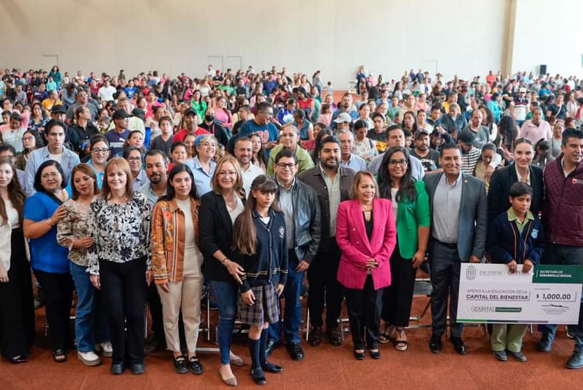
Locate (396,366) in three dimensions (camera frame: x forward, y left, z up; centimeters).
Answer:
(431, -83, -134)

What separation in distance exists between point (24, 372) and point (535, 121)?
8.29 meters

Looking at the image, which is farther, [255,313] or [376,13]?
[376,13]

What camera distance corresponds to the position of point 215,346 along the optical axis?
4.58 m

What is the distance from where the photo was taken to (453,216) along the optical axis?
440 centimetres

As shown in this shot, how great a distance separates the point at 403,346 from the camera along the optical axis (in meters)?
4.58

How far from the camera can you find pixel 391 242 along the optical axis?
4280 mm

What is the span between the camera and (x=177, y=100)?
562 inches

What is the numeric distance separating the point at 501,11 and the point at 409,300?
24019 millimetres

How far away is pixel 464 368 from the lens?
4.30m

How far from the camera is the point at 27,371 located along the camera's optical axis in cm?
411

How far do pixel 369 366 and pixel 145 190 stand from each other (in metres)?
2.31

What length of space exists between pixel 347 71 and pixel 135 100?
14.3 m

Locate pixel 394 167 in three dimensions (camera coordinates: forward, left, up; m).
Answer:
(4.42, -0.83, 0.22)

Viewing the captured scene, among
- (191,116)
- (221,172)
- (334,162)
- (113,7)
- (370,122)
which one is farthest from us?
(113,7)

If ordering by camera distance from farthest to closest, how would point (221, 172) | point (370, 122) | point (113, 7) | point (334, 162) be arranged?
1. point (113, 7)
2. point (370, 122)
3. point (334, 162)
4. point (221, 172)

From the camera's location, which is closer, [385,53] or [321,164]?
[321,164]

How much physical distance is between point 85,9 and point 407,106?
18637 mm

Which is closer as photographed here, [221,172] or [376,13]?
[221,172]

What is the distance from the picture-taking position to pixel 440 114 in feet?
31.6

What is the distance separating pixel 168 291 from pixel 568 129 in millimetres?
3459

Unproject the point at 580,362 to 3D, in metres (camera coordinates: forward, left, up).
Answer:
(4.33, -2.28, -1.32)

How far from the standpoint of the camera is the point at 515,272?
438 cm
